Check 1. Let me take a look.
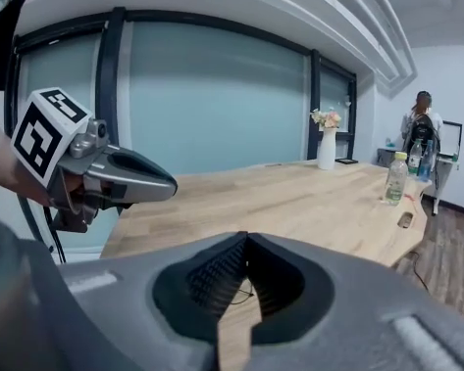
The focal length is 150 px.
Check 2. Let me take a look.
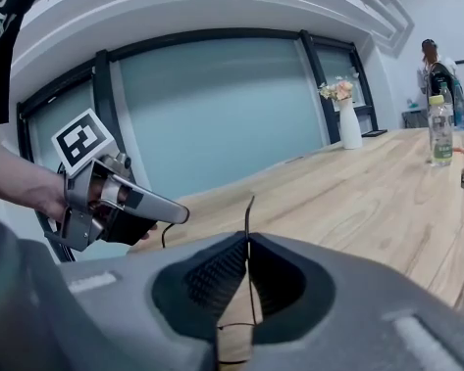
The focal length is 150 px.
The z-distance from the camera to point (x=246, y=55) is 945 millimetres.
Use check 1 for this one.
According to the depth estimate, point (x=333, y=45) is 864 millimetres from the camera.
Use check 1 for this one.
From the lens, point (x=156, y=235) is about 318 millimetres away.
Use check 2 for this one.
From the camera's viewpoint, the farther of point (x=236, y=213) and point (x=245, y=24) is point (x=245, y=24).
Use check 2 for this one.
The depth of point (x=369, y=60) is 1047 millimetres.
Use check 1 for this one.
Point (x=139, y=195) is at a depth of 159 millimetres.
